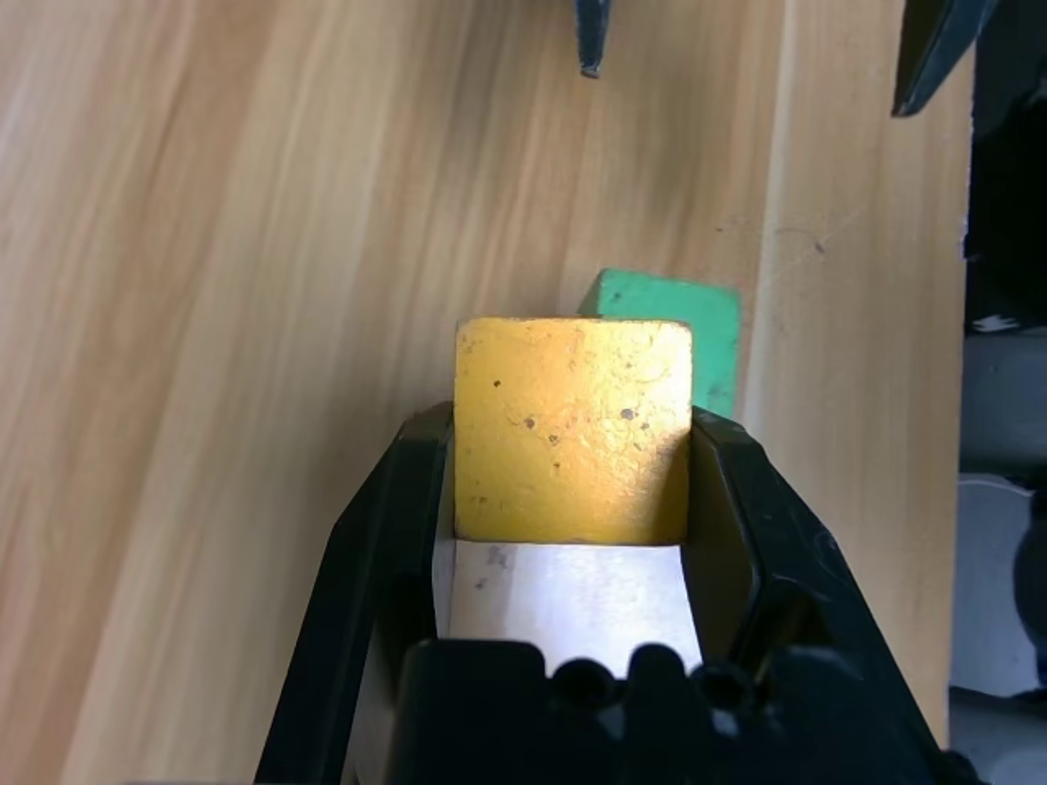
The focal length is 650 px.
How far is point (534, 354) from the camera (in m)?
0.108
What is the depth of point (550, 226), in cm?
26.0
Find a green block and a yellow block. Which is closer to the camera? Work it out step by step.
Green block: pixel (619, 295), depth ~ 18.0 cm
Yellow block: pixel (573, 408), depth ~ 10.8 cm
Comparison: 10.8 < 18.0
Closer to the camera: yellow block
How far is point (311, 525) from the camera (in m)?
0.232
